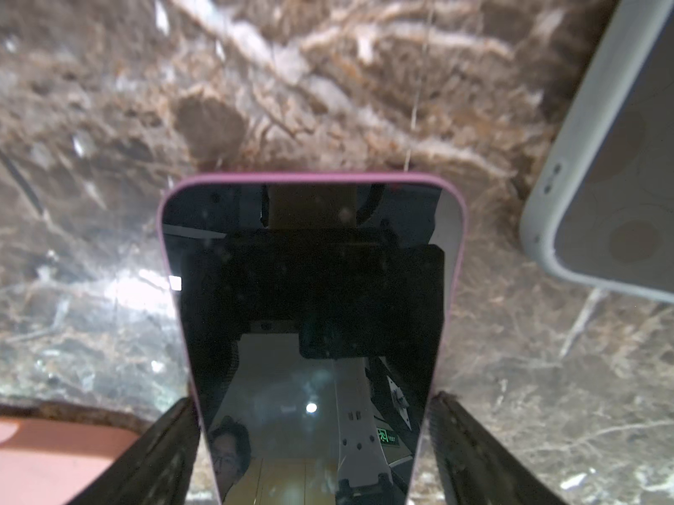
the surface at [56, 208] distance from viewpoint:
0.07 meters
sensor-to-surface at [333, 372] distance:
0.09 meters
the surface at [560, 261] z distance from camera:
0.07 meters
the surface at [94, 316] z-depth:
0.08 meters
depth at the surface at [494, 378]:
0.10 meters
